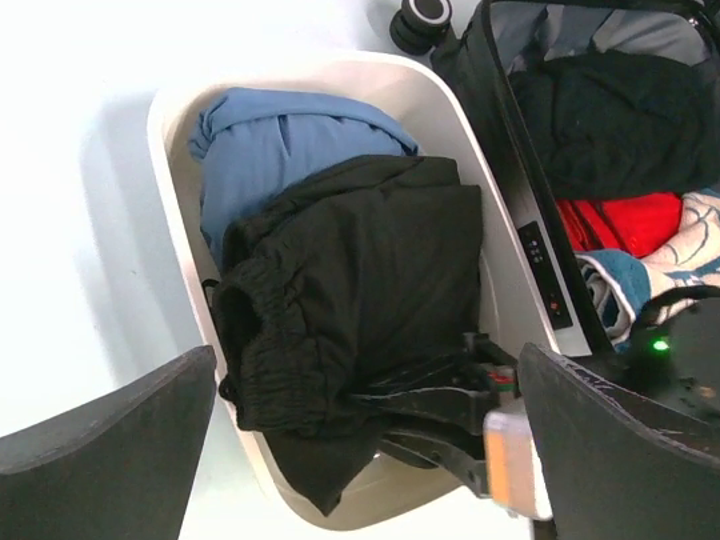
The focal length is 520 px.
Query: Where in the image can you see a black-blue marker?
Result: can't see any black-blue marker
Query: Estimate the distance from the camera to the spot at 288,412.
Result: 30.1 centimetres
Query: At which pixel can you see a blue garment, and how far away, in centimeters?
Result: 283,140, 38.0 centimetres
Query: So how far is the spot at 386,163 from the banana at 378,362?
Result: not in frame
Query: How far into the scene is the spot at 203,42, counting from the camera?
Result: 47.8 centimetres
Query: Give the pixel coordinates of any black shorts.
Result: 343,280
